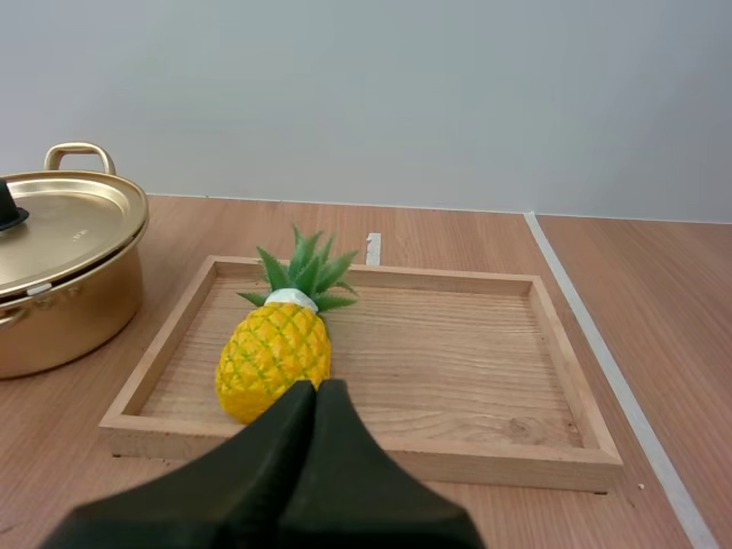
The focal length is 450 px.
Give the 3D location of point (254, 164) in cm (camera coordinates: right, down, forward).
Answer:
(-11.9, -12.0, 45.9)

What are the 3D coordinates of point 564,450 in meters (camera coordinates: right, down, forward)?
(0.097, 0.085, 0.219)

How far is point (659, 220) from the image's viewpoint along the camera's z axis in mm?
475

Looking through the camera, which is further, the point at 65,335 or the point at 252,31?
the point at 252,31

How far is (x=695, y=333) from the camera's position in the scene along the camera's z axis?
0.329 m

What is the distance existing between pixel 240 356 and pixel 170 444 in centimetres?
6.3

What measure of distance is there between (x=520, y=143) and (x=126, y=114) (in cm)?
38.8

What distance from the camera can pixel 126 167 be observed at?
47.0 centimetres

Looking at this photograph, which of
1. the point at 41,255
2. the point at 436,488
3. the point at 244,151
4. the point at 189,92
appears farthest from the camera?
the point at 244,151

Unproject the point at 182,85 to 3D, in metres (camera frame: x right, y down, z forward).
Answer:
(-0.175, -0.182, 0.412)

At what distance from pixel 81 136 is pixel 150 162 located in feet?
0.229

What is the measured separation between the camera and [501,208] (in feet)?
1.563

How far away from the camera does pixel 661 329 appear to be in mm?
331

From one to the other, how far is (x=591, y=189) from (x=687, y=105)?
0.105 metres

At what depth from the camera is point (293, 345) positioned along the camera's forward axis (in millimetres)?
217

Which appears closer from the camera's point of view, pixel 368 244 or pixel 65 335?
pixel 65 335

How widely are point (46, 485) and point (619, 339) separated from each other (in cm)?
36.4

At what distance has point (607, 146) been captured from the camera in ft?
1.402

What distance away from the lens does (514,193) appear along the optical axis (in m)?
0.465

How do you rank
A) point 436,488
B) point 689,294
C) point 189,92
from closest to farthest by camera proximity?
point 436,488 → point 689,294 → point 189,92

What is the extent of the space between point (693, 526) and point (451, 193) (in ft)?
1.109

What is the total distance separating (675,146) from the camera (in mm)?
424

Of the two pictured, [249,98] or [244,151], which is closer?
[249,98]
